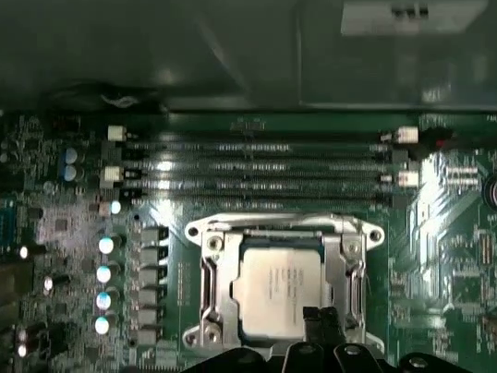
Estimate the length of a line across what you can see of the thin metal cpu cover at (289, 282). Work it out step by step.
Real span ≈ 8.2 cm
Opposite edges: (201, 282), (364, 282)
Apparent span = 364 - 201 = 163 px
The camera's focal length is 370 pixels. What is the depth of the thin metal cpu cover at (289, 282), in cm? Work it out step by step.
Distance = focal length · real span / apparent span = 370 · 8.2 / 163 = 18.6 cm
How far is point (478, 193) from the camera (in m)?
0.18
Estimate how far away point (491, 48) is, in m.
0.10
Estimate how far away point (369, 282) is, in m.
0.18
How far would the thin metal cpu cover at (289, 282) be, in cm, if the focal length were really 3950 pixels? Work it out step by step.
Distance = focal length · real span / apparent span = 3950 · 8.2 / 163 = 198.7 cm
